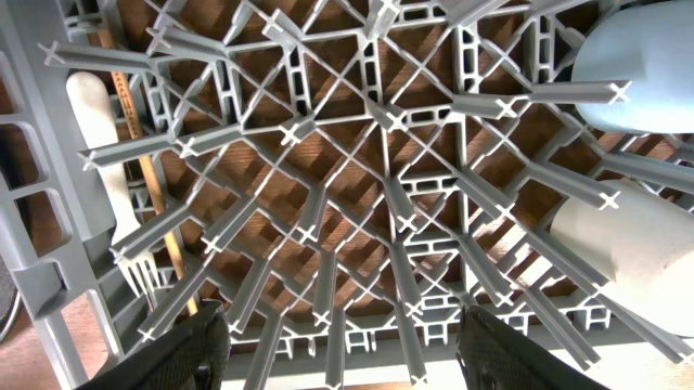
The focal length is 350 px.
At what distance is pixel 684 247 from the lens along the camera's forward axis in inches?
6.98

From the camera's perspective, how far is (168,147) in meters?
0.247

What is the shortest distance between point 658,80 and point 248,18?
23.8 centimetres

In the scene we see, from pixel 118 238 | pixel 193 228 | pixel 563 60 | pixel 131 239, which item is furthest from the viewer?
pixel 193 228

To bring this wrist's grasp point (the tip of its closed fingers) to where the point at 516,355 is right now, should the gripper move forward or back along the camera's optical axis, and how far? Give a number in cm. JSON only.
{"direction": "back", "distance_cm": 2.8}

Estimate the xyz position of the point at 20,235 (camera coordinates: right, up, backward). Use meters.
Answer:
(-0.178, -0.023, -0.191)

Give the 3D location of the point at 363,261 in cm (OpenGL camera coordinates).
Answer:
(1.7, -5.6, -29.6)

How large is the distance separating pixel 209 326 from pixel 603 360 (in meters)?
0.337

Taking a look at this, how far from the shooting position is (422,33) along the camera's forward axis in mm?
240

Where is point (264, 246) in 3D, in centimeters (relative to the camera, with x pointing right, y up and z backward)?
(-6.6, -4.3, -29.1)

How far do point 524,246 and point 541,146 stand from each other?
77mm

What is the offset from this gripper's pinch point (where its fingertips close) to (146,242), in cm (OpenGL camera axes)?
(-12.1, 0.6, -12.0)

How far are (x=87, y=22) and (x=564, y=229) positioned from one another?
35.4cm

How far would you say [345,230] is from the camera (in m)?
0.286

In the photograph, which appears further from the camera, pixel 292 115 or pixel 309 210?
pixel 292 115

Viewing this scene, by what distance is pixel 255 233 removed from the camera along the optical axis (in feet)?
0.952

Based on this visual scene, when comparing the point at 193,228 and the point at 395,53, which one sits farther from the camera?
the point at 193,228

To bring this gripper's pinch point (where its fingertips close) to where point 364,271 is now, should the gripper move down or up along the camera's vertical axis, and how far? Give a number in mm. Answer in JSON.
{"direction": "down", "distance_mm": 30}

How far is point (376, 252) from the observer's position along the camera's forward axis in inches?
11.53

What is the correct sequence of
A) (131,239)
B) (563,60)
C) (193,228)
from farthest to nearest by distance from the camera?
(193,228) > (563,60) > (131,239)

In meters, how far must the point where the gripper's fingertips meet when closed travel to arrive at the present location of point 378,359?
0.229

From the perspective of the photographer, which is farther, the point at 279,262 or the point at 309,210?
the point at 279,262

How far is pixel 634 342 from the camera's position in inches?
10.94

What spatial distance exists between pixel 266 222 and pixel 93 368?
231 mm

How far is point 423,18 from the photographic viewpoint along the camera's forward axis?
0.228 m

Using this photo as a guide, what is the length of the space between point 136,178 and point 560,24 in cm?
31.2

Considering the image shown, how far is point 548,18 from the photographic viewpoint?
226mm
